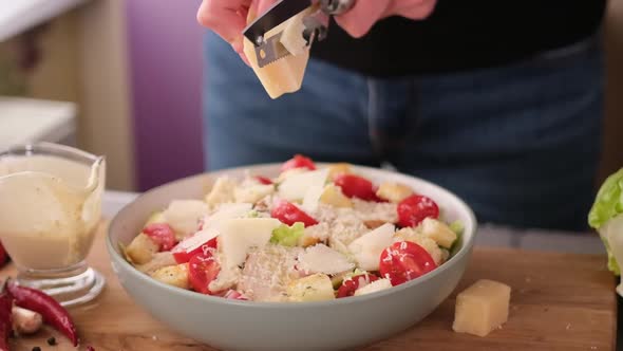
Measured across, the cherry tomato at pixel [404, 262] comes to 34 millimeters.
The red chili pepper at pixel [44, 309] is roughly 14 millimeters across.
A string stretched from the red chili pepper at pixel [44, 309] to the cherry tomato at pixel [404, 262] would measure 247 millimeters.
